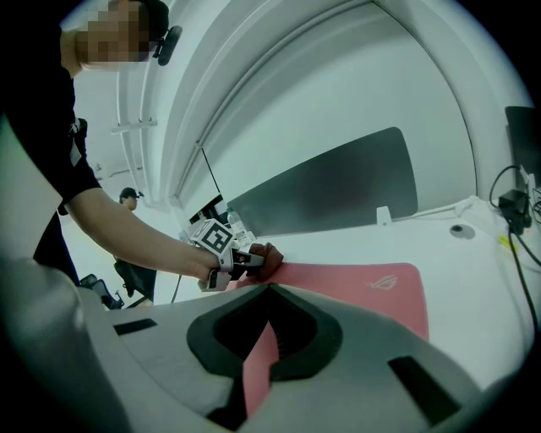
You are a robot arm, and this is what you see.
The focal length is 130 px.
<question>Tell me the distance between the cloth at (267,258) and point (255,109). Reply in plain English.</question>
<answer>Estimated: 86.0 cm.</answer>
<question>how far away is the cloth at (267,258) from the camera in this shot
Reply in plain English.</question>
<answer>Maybe 34.9 cm.</answer>
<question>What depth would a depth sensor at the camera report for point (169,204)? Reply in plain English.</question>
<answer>I'd estimate 225.2 cm.</answer>
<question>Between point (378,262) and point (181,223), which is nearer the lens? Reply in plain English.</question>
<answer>The closer one is point (378,262).</answer>
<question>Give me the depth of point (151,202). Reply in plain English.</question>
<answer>Around 228.8 cm.</answer>
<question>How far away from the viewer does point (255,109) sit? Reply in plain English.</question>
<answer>Roughly 66.0 cm from the viewpoint.</answer>
